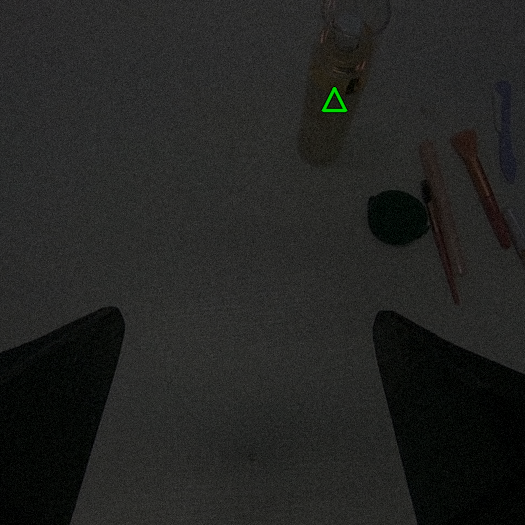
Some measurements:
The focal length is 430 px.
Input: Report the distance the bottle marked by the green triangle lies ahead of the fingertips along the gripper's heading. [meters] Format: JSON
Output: {"value_m": 0.198}
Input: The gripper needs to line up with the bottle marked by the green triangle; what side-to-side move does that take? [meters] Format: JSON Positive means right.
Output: {"right_m": 0.054}
